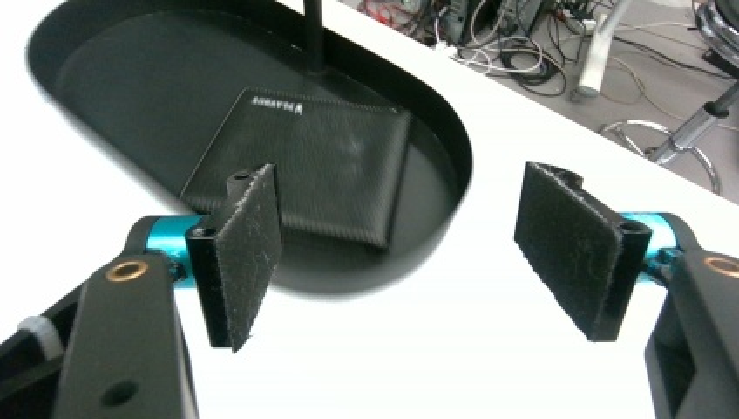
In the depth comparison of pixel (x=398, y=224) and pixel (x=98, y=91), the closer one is pixel (x=398, y=224).
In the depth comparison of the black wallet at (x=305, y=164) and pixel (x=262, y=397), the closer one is pixel (x=262, y=397).
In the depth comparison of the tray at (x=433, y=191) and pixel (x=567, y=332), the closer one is pixel (x=567, y=332).
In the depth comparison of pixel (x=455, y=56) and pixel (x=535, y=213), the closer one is pixel (x=535, y=213).
